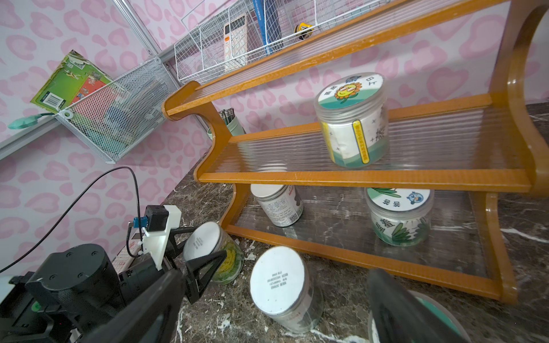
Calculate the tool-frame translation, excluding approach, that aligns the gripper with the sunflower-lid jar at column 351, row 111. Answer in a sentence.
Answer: Move the gripper 8.7 cm right and 4.9 cm up.
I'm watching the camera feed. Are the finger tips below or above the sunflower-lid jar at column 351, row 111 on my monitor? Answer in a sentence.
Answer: The finger tips appear below the sunflower-lid jar at column 351, row 111 in the photo.
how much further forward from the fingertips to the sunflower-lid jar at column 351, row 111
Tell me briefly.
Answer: Close to 16.0 cm.
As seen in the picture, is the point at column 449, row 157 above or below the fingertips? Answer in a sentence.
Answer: The point at column 449, row 157 appears above the fingertips in the picture.
